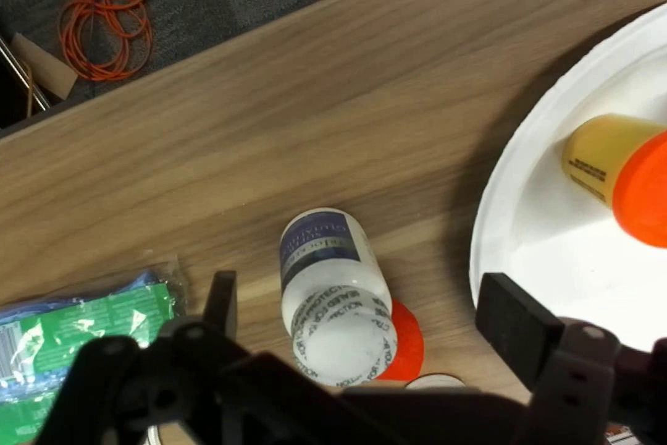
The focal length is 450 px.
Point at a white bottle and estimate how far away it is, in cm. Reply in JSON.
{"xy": [330, 283], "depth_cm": 17.6}
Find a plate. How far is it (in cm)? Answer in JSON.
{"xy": [547, 272], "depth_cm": 25.3}
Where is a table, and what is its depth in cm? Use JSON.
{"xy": [155, 185], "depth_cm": 22.9}
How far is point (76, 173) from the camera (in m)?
0.226
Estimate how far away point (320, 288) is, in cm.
17.6
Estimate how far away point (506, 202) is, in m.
0.214
